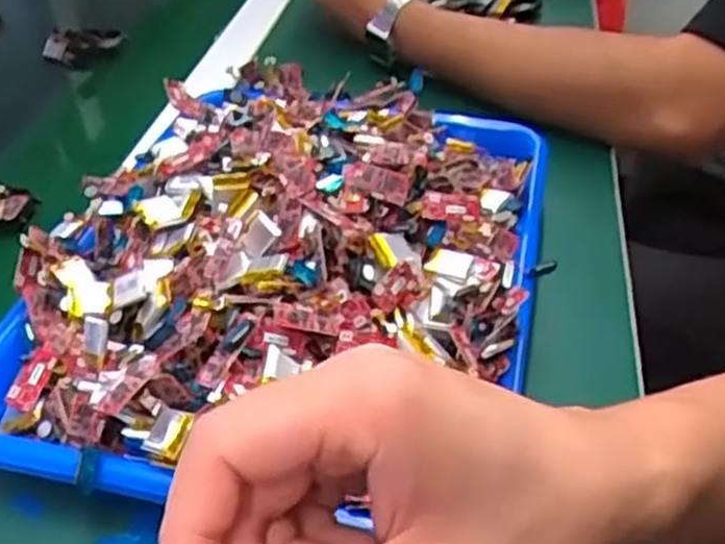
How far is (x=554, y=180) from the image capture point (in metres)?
0.597

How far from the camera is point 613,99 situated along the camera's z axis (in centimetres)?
56.0

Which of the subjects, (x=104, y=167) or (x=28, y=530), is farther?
(x=104, y=167)

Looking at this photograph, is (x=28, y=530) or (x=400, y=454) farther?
(x=28, y=530)

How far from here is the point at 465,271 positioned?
1.293 feet

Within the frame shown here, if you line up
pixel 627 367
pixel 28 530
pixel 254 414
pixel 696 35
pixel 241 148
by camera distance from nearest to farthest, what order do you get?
pixel 254 414 < pixel 28 530 < pixel 241 148 < pixel 696 35 < pixel 627 367

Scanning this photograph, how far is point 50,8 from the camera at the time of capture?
124.5 centimetres

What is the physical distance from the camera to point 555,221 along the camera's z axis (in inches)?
24.36

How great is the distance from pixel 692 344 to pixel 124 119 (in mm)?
940

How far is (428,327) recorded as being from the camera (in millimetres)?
376

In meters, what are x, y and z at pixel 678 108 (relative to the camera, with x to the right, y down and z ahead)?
(0.212, -0.109, 0.544)

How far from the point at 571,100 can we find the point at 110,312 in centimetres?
36.3

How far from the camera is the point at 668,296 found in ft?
2.382

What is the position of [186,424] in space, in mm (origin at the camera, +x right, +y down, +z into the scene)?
(-70, 61, 320)

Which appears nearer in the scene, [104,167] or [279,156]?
[279,156]

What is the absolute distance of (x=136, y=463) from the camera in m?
0.329

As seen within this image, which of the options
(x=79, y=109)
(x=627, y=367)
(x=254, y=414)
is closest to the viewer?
(x=254, y=414)

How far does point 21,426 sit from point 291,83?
0.867 feet

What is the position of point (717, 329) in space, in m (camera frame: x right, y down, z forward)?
(0.319, 0.052, 0.729)

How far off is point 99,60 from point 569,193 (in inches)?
16.18

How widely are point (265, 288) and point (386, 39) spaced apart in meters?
0.359

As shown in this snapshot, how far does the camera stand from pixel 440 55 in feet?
2.065
